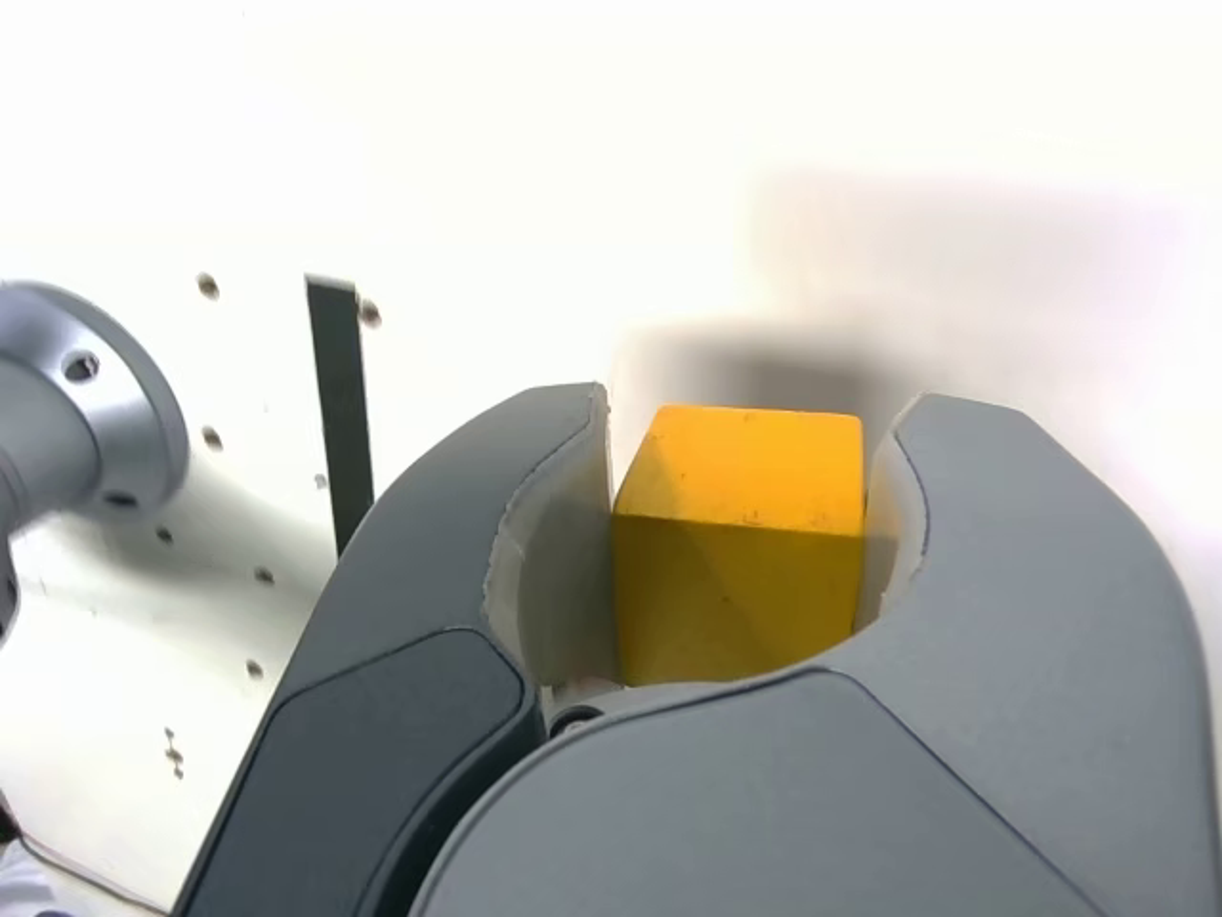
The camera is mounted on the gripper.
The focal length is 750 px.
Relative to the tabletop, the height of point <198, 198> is 0 mm.
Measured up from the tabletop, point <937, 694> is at 174 mm.
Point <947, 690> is 173 mm above the tabletop.
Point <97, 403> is 19 mm above the tabletop.
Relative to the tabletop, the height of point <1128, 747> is 176 mm.
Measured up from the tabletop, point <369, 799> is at 189 mm.
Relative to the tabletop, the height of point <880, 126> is 0 mm.
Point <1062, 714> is 174 mm above the tabletop.
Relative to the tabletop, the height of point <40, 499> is 49 mm.
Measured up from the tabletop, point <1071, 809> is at 182 mm.
